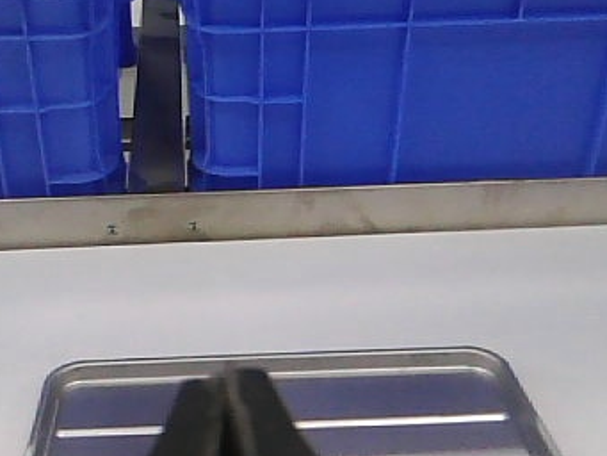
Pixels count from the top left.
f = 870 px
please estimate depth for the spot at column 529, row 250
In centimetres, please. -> 60.3 cm
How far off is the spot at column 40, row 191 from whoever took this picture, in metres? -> 0.589 m
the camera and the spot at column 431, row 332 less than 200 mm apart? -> no
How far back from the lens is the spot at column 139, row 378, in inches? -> 17.9 in
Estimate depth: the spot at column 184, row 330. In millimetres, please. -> 506 mm
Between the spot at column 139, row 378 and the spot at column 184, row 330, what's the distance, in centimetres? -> 5.7 cm
